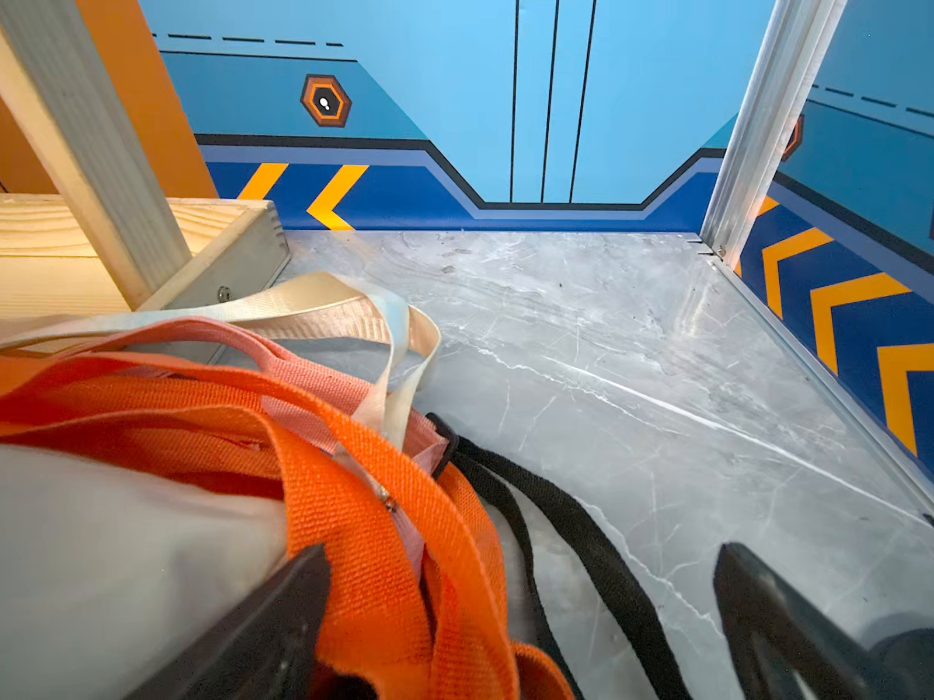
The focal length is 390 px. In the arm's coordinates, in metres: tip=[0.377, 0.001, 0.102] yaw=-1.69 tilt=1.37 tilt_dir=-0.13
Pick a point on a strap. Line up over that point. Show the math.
Strap: at (622, 594)
Going straight down, the gripper lands at: (512, 683)
Offset right in the image ≈ 0.047 m
Offset up in the image ≈ 0.030 m
Image right, in the arm's axes = (cos(yaw), sin(yaw)) = (cos(-1.69), sin(-1.69)) = (-0.119, -0.993)
Image up, in the arm's axes = (-sin(yaw), cos(yaw)) = (0.993, -0.119)
Move = offset right · image right + offset up · image up = 0.047 · (-0.119, -0.993) + 0.030 · (0.993, -0.119) = (0.024, -0.050) m
Target = tip + move = (0.377, 0.001) + (0.024, -0.050) = (0.401, -0.049) m
Length of the move = √(0.024² + (-0.050)²) = 0.055 m
Lined up to begin with (within 0.02 m)? 0.055 ≥ 0.02, so no
